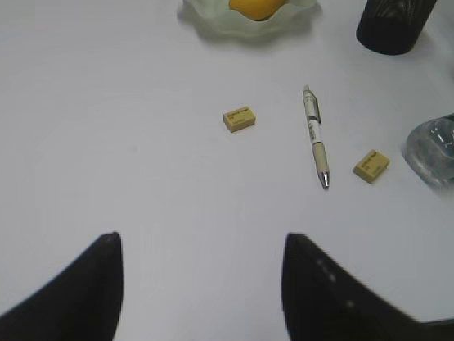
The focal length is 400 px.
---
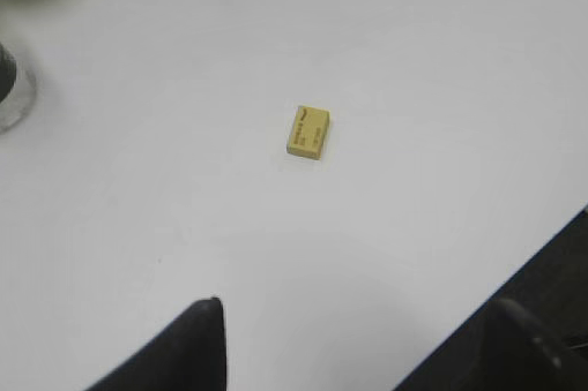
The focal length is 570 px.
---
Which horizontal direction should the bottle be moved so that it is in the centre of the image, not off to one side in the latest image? right
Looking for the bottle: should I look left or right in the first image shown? right
